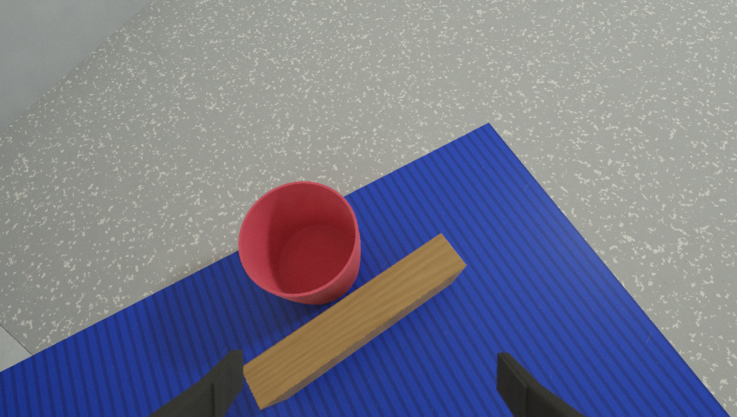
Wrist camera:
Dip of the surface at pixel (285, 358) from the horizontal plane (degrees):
0 deg
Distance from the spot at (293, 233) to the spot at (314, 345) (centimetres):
16.9cm
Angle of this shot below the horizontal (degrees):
68 deg
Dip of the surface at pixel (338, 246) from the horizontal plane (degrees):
0 deg
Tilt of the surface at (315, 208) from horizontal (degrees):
86 deg
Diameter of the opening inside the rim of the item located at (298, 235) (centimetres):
11.2cm
